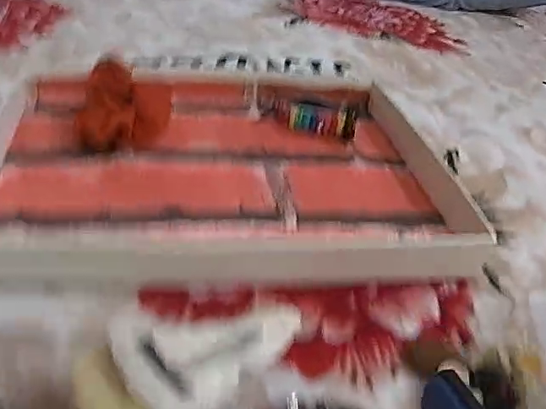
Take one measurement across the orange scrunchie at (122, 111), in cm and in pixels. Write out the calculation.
Physical size: about 6.6 cm
Edge pixels: (85, 100), (167, 124)
Apparent size = sqrt((167 - 85)^2 + (124 - 100)^2) = 85 px
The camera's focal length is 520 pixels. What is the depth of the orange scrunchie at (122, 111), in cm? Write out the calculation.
Distance = focal length * physical size / apparent size = 520 * 6.6 / 85 = 40.4 cm
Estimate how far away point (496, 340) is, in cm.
27.5
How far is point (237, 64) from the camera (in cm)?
53.4
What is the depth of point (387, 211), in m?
0.357
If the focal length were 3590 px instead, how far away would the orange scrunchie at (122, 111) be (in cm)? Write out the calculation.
Distance = focal length * physical size / apparent size = 3590 * 6.6 / 85 = 278.8 cm
